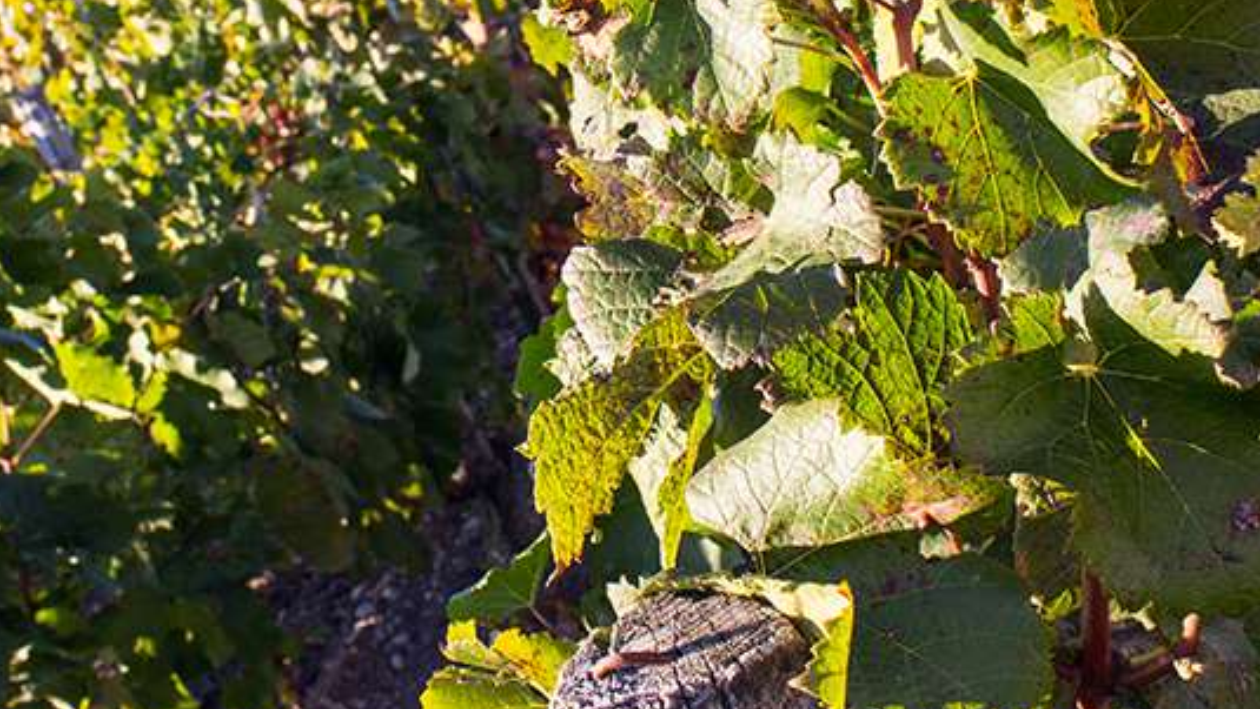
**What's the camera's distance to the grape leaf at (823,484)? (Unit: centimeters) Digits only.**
63.5

